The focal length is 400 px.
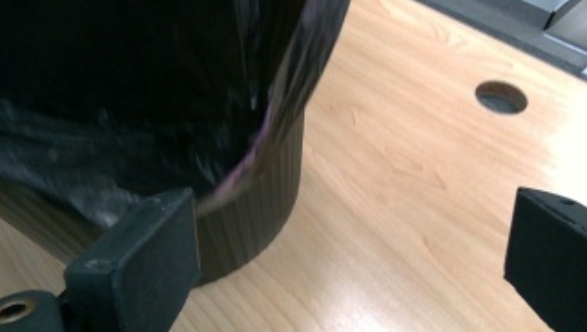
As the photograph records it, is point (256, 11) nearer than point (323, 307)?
Yes

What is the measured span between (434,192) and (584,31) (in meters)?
1.72

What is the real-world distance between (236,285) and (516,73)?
0.35 meters

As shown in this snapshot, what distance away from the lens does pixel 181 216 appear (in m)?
0.09

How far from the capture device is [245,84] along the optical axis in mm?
129

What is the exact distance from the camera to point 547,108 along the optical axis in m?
0.37

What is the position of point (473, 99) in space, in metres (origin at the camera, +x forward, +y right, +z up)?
(0.378, 0.175, 0.065)

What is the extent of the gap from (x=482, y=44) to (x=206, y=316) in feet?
1.30

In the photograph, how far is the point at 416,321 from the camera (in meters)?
0.24

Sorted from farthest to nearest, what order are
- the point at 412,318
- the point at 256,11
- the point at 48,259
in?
1. the point at 48,259
2. the point at 412,318
3. the point at 256,11

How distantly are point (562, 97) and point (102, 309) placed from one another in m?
0.44

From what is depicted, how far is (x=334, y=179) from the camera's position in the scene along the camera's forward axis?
32.1 cm

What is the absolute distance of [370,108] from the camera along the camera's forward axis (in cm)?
37.4

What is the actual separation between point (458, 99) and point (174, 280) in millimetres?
360

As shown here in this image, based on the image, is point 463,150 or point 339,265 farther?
point 463,150

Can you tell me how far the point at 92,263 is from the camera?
0.06 metres

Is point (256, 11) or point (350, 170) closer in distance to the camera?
point (256, 11)

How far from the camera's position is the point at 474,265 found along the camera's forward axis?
26.8 centimetres

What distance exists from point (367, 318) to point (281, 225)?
87mm

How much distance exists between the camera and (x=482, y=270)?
10.42 inches

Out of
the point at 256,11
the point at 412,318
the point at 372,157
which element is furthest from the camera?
the point at 372,157

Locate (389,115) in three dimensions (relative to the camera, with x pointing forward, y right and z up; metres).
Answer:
(0.367, 0.090, 0.046)

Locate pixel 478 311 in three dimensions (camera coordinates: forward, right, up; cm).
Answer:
(24.7, 12.1, -9.5)
